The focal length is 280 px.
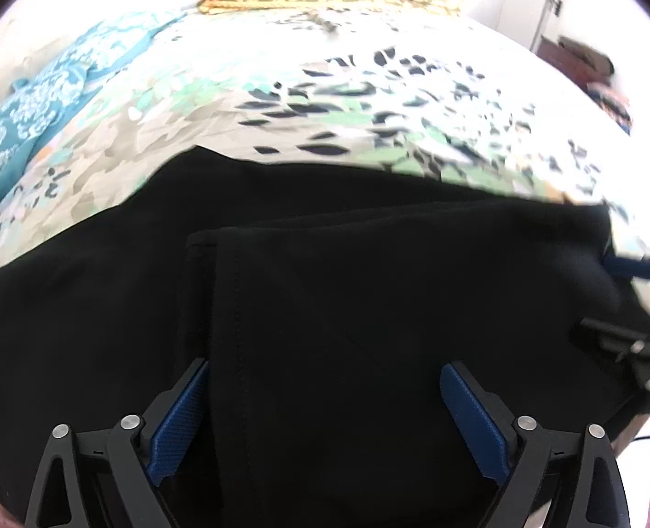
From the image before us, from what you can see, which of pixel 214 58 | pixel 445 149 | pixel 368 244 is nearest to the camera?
pixel 368 244

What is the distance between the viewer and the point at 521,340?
0.362 feet

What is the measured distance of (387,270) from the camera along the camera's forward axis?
11.9cm

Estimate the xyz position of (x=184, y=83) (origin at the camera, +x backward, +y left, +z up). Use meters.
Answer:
(-0.307, 0.199, 0.261)

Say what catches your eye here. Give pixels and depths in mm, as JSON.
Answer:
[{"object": "black pants", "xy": [330, 300], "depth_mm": 111}, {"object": "bed", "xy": [284, 116], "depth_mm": 248}]

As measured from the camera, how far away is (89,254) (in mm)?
132

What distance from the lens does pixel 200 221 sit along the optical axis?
0.141 m

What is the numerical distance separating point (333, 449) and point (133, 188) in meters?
0.234

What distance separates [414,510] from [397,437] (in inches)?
1.26

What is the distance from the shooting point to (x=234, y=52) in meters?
0.371

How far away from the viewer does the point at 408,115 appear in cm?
26.0

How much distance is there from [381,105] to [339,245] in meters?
0.230

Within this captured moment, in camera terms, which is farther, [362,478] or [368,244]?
[368,244]

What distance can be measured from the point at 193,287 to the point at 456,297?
11.7 centimetres

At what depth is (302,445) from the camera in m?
0.083

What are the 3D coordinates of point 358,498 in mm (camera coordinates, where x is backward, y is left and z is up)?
(-74, -12, -82)

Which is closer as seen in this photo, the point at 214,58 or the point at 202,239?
the point at 202,239

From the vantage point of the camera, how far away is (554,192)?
20.0 centimetres
